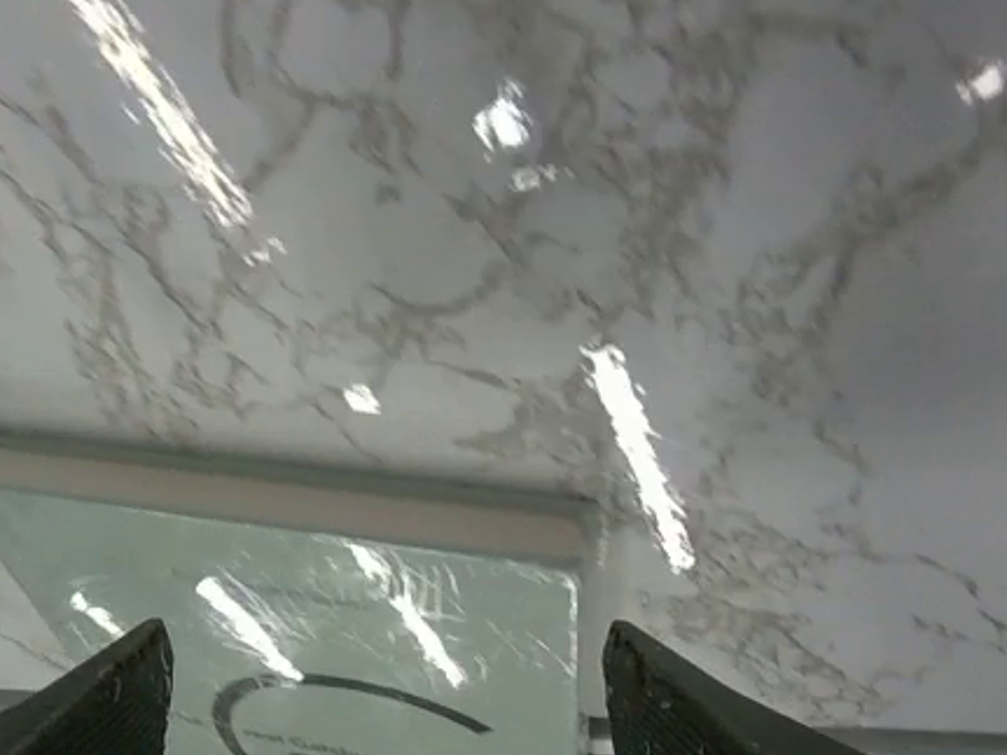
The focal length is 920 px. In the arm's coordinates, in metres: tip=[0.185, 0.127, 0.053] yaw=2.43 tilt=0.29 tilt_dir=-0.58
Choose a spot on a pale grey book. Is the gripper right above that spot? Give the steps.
Pale grey book: pixel (377, 721)
Going straight down, the gripper lands at: (454, 432)
Offset right in the picture ≈ -0.012 m
Offset up in the picture ≈ -0.096 m
Picture right, in the arm's axes = (cos(yaw), sin(yaw)) = (cos(2.43), sin(2.43)) = (-0.757, 0.653)
Picture up, in the arm's axes = (-sin(yaw), cos(yaw)) = (-0.653, -0.757)
Move = offset right · picture right + offset up · picture up = -0.012 · (-0.757, 0.653) + (-0.096) · (-0.653, -0.757) = (0.072, 0.065) m
Target = tip + move = (0.185, 0.127) + (0.072, 0.065) = (0.257, 0.192) m
Length of the move = √(0.072² + 0.065²) = 0.097 m
Lined up (within 0.02 m)? 0.097 ≥ 0.02, so no
